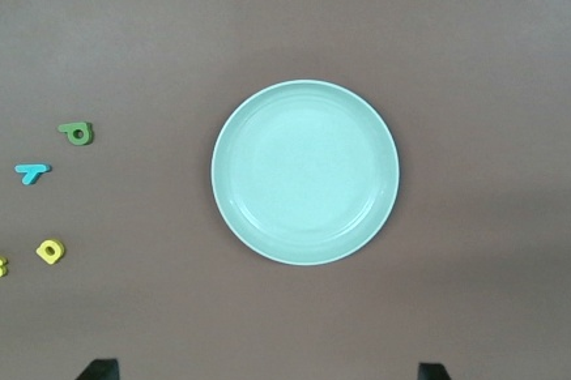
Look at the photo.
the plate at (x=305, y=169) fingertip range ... 0.40m
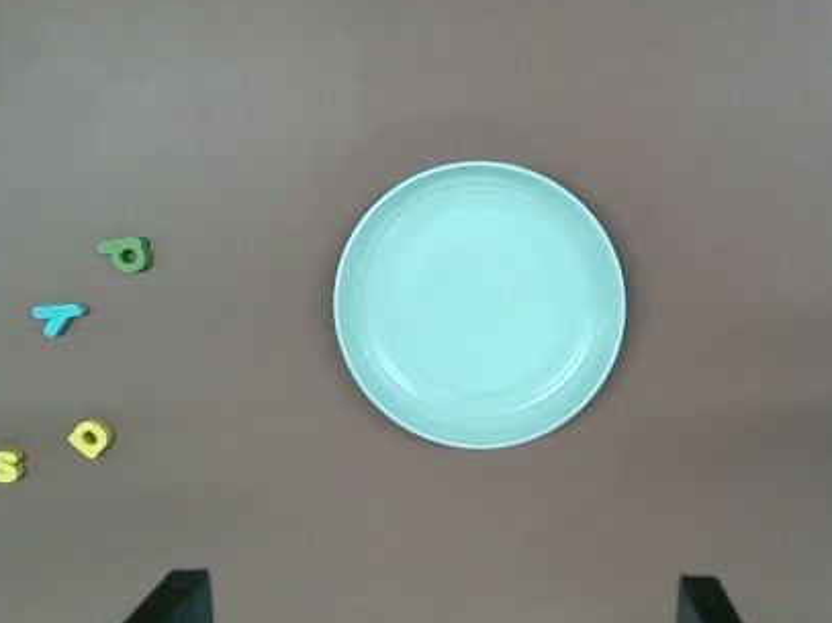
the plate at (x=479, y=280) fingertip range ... 0.40m
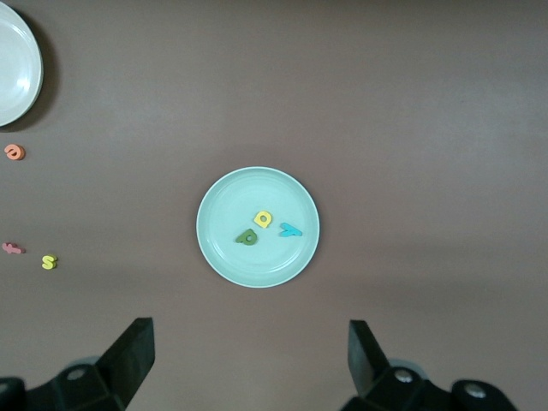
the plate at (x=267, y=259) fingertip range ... 0.40m
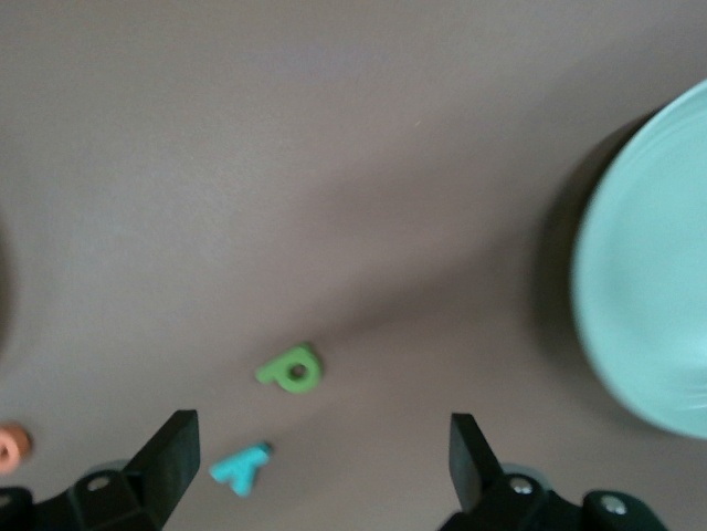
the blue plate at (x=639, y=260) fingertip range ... 0.19m
